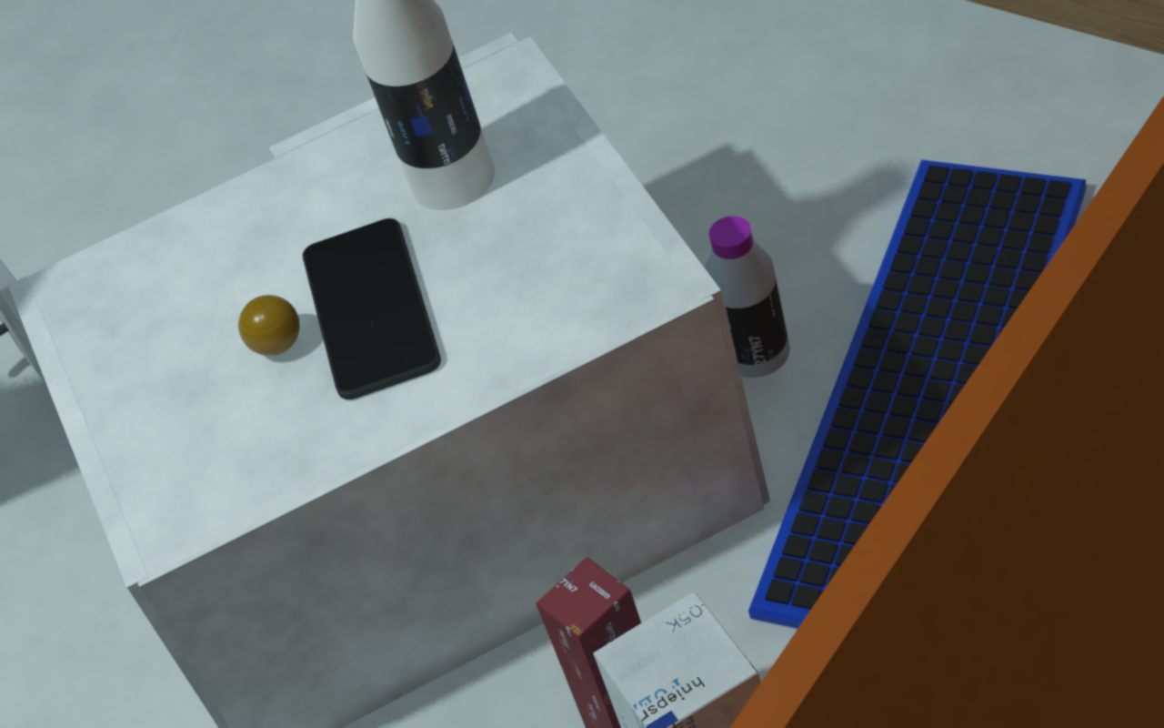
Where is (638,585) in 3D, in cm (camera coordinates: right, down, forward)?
(4.0, 15.5, 148.7)

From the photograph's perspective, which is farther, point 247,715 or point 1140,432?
point 247,715

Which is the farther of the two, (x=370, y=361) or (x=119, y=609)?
(x=119, y=609)

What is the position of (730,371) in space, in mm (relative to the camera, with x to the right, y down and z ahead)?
(97, 5, 1393)

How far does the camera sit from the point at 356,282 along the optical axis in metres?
1.402

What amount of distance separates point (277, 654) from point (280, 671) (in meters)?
0.017

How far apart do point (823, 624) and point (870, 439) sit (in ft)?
2.008

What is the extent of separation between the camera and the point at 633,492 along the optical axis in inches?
56.36

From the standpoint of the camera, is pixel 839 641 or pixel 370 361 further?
pixel 370 361

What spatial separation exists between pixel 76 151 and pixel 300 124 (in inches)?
8.34

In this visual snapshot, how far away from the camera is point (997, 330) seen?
5.083 ft

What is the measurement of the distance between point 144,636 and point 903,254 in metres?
0.632

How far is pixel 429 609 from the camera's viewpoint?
141.9cm

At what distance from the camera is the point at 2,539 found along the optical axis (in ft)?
5.374

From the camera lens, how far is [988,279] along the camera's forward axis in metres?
1.582

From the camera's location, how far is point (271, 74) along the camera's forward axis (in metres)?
1.933

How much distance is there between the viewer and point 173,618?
1.317 meters
